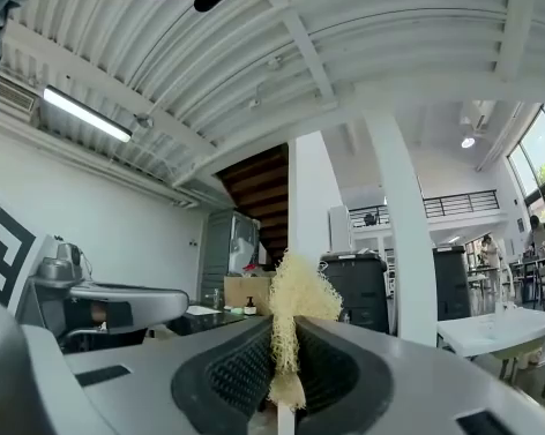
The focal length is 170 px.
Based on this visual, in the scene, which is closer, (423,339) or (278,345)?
(278,345)

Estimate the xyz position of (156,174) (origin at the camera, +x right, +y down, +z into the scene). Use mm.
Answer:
(-2367, -890, 3221)

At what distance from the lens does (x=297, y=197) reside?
1.724 metres

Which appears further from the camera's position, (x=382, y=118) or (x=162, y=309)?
(x=382, y=118)

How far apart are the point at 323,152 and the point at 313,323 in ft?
11.995

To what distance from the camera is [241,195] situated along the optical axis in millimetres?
3184

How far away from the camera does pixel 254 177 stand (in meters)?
2.842

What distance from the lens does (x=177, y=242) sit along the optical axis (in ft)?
11.691

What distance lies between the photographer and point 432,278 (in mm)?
734

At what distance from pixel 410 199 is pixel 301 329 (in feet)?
4.071

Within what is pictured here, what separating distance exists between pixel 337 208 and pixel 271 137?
4.903 ft

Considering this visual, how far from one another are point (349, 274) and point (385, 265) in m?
0.337

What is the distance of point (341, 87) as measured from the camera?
1550 mm

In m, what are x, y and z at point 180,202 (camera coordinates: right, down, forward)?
(-2.004, -0.343, 3.615)

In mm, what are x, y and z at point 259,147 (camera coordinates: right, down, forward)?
(-177, -904, 2170)

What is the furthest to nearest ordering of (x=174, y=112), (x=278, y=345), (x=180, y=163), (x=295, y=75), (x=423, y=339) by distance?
(x=180, y=163) → (x=174, y=112) → (x=295, y=75) → (x=423, y=339) → (x=278, y=345)

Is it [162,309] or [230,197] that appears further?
[230,197]

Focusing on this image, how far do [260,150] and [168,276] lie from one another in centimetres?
304.7

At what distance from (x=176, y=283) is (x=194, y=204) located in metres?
1.722

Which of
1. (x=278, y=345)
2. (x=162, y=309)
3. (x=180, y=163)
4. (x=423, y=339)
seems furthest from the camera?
(x=180, y=163)

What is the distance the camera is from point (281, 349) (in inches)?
3.65

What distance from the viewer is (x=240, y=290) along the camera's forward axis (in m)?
1.464

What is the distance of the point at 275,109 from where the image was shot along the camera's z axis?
1898mm
